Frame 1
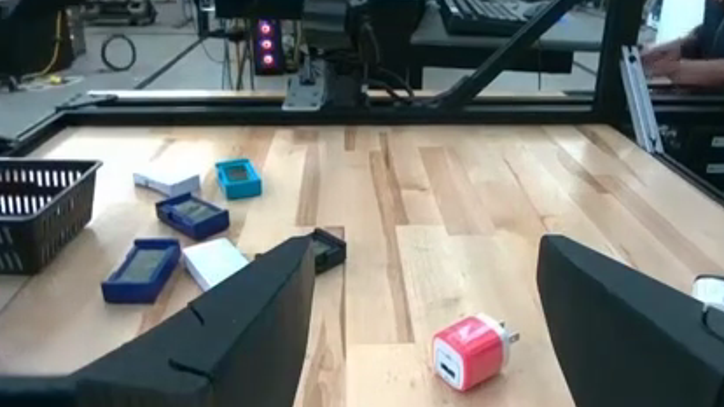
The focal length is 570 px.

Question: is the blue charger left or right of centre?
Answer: left

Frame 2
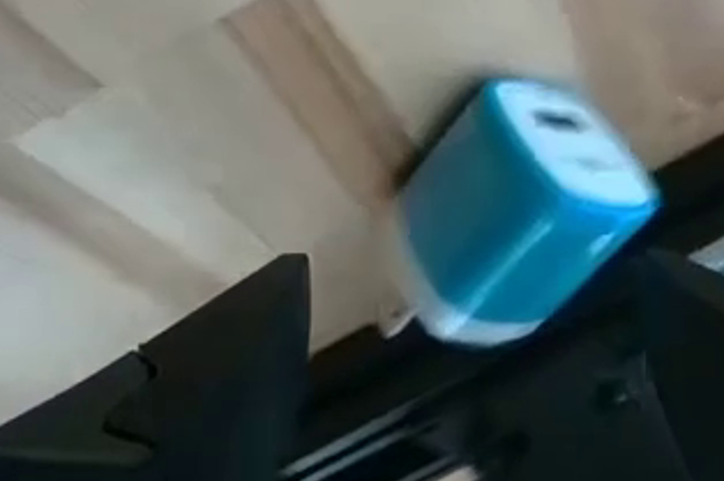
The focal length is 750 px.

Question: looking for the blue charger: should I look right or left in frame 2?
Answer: right

